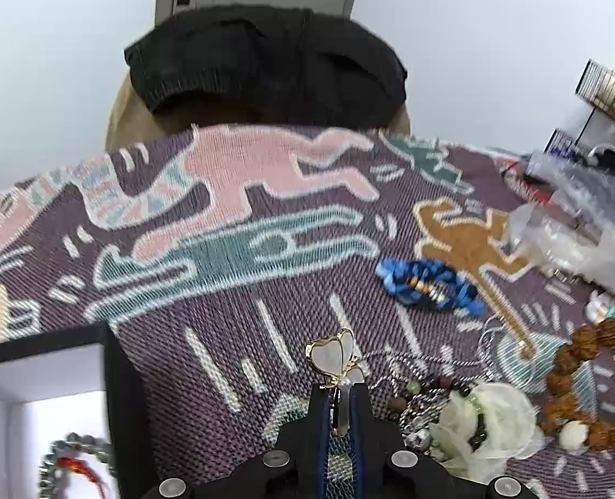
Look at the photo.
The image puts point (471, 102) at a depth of 912 mm.
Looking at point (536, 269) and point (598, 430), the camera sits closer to point (598, 430).
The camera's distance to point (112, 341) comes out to 121 mm.
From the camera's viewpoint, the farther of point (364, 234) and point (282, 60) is point (282, 60).
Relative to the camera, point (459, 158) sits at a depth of 433 mm.
